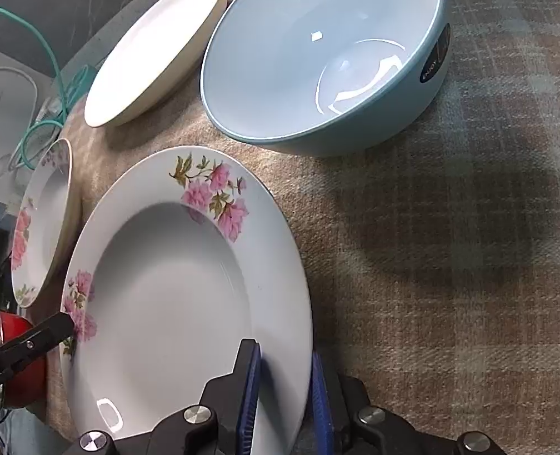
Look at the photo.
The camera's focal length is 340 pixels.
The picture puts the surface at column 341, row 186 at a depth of 153 millimetres.
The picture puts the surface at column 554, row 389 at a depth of 82 millimetres.
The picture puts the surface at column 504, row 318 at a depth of 101 millimetres.
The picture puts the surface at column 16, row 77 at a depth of 496 millimetres.
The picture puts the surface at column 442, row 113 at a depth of 136 millimetres.
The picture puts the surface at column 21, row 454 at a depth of 351 millimetres.
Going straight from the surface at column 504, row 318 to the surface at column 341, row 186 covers 89 millimetres.
